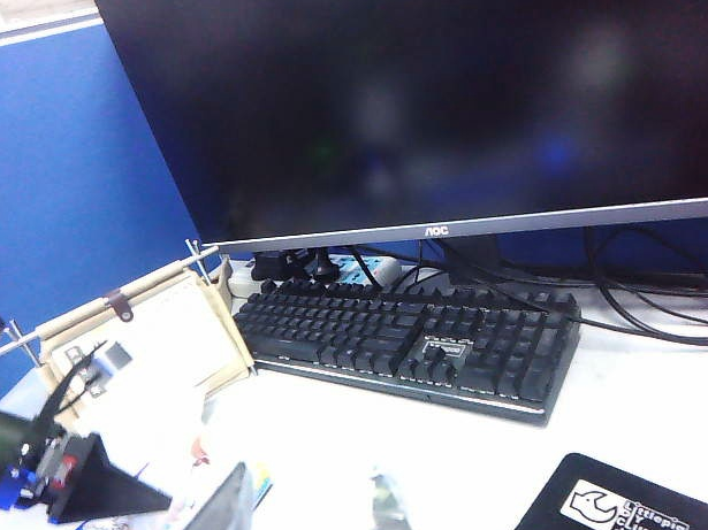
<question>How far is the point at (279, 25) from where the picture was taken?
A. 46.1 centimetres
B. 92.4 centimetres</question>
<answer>A.</answer>
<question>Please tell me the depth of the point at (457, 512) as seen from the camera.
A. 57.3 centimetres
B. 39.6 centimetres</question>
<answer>B.</answer>
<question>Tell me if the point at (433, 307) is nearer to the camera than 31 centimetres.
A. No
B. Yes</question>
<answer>A.</answer>
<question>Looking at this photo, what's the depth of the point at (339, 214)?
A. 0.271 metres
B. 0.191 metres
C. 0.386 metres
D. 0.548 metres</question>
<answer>D.</answer>
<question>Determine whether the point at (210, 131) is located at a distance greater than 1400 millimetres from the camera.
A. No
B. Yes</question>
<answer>A.</answer>
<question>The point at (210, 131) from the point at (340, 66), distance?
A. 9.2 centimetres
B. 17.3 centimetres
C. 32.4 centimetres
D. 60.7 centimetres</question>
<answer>B.</answer>
